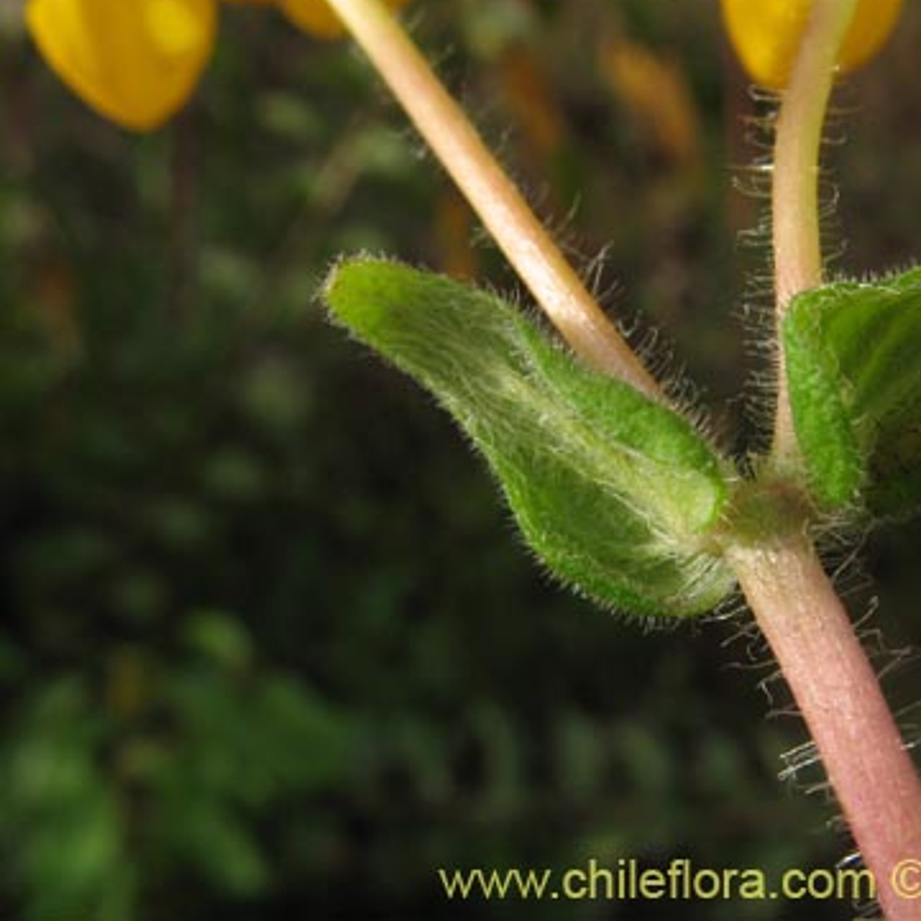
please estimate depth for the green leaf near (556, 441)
93 mm
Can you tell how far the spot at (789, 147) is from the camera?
96 mm
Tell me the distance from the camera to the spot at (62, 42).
119 mm
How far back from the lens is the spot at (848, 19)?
99 mm
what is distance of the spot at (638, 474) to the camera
91 mm
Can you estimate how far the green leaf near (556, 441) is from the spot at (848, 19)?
20 mm
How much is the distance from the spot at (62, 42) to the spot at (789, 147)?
41 mm
